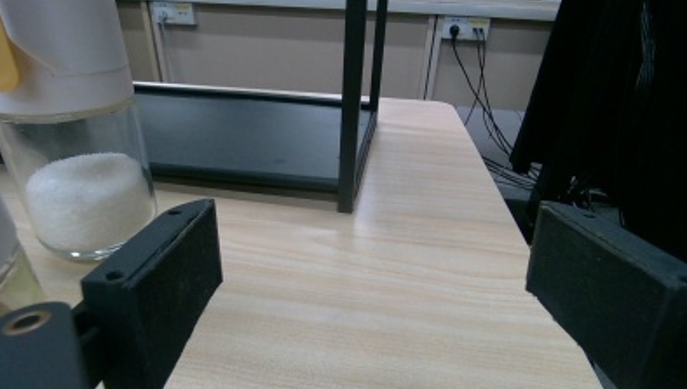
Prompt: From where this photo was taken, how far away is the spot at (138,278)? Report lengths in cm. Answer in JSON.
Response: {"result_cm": 6}

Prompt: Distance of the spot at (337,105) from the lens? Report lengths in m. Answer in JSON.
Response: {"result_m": 0.42}

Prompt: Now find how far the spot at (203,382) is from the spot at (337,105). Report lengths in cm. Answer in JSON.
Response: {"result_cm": 33}

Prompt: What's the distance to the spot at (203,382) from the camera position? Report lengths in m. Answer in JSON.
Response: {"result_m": 0.14}

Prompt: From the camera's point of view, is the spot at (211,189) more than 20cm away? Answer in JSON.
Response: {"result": true}

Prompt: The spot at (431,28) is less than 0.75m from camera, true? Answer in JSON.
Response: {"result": false}

